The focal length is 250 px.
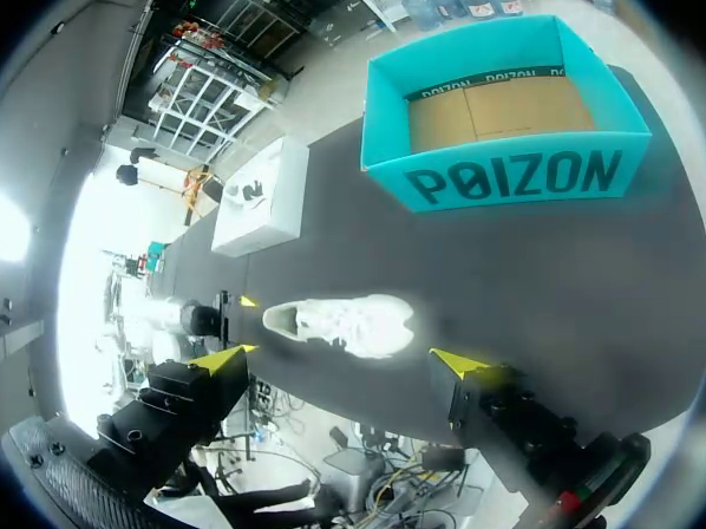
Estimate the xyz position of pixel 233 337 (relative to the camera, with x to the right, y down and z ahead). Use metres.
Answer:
(-0.411, 0.253, 0.765)

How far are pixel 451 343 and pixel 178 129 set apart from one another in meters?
4.775

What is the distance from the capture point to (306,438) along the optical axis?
1431mm

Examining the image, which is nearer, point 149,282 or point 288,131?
point 288,131

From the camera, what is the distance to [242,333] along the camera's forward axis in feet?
2.386

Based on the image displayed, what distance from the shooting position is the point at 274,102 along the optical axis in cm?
276.6

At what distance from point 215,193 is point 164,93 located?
3.316m

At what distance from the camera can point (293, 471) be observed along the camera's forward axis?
1.431m

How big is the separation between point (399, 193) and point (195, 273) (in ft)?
4.032

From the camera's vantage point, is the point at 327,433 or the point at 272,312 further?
the point at 327,433

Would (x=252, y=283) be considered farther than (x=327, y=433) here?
No

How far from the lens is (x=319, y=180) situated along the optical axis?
0.626m

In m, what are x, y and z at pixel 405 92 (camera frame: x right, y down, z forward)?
(0.121, -0.378, 0.448)

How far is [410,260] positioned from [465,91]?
38.2cm

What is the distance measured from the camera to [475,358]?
323mm

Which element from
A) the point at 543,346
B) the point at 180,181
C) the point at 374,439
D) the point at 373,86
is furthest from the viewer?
the point at 180,181

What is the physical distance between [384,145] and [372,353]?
33.3 centimetres

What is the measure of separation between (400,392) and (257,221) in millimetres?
664

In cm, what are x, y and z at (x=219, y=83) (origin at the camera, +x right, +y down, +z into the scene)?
(-207.4, -287.2, 273.4)

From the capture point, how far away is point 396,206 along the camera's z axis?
46.5cm

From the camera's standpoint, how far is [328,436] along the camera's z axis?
1324 mm

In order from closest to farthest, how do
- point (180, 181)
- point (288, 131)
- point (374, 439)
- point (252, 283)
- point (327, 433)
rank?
1. point (252, 283)
2. point (374, 439)
3. point (327, 433)
4. point (288, 131)
5. point (180, 181)

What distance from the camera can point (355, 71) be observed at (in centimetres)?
196.4
